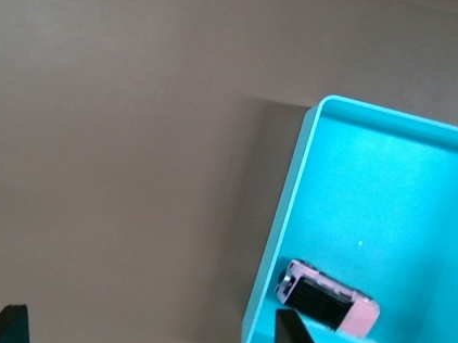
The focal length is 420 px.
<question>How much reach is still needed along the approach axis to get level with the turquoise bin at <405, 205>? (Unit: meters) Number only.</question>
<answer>0.343</answer>
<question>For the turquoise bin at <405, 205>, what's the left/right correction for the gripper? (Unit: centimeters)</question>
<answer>28.6 to the right</answer>
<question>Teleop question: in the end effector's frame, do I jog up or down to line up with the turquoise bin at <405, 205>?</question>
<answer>down</answer>
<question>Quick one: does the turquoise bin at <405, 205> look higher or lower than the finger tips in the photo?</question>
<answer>higher</answer>
